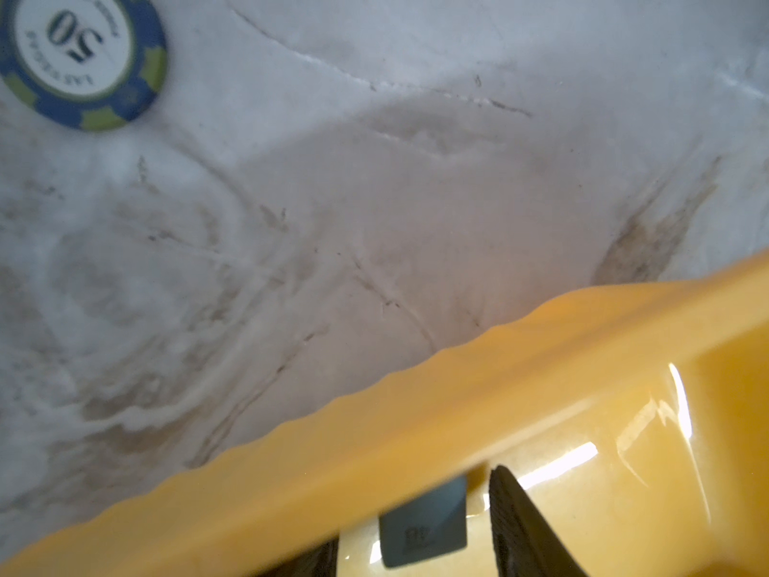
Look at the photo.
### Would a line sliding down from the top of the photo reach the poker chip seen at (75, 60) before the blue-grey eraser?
yes

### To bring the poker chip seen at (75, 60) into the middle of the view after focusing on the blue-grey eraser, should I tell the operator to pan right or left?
left

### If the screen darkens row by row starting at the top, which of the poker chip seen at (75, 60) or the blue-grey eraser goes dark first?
the poker chip

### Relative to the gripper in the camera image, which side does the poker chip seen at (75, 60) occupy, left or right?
left

